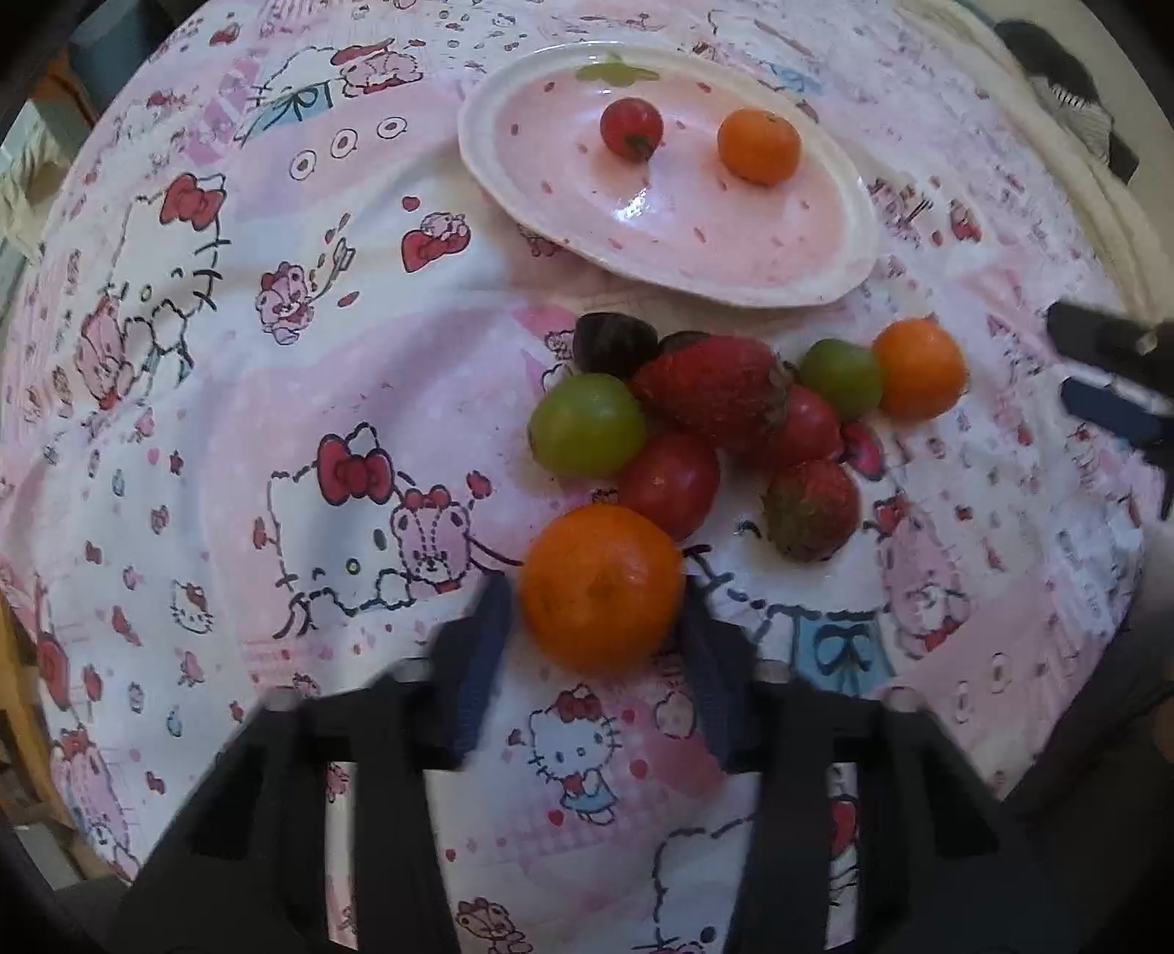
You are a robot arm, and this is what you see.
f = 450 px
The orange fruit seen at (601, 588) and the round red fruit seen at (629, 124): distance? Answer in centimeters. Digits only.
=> 18.7
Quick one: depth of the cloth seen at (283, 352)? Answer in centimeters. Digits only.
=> 12.3
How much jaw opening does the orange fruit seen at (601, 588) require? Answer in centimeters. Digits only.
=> 3.9
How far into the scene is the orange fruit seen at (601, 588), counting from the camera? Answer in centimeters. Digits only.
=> 9.9
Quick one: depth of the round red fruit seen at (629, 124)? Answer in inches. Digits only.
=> 6.1
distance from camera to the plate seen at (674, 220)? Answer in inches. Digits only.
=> 6.8
